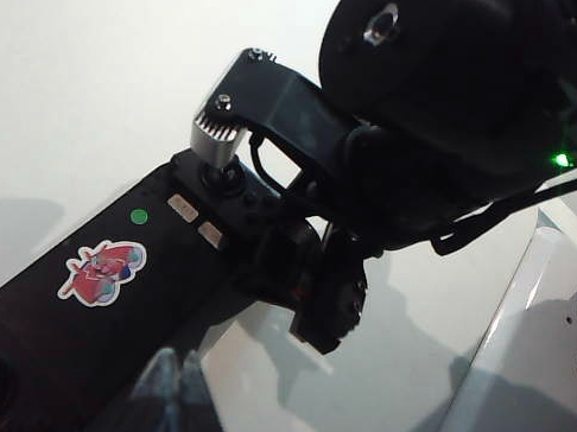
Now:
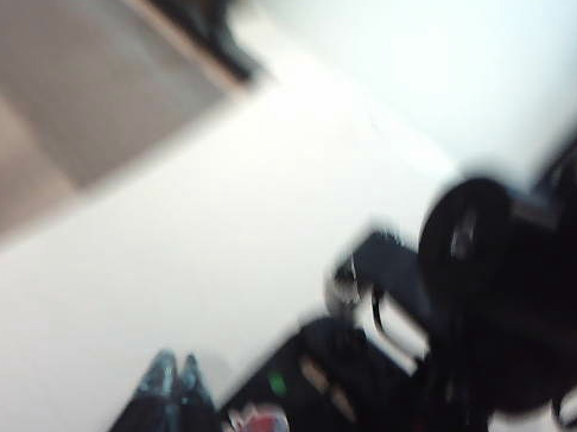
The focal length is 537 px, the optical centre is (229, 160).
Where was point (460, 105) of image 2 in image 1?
out of view
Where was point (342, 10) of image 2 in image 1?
out of view
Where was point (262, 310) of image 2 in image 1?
[149, 141]
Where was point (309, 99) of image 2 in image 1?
out of view
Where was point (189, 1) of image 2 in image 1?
out of view
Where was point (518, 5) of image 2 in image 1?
out of view
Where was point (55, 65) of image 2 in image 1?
out of view
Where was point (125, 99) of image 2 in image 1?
out of view
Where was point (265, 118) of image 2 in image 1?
out of view
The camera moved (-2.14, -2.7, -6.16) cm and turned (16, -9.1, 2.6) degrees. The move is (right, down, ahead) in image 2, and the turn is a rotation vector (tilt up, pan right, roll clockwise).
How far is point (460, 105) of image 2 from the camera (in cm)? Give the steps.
In image 1: out of view, so can't triangulate
Estimated depth: about 127.9 cm
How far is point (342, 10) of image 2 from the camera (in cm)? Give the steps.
In image 1: out of view, so can't triangulate
Estimated depth: about 142.5 cm
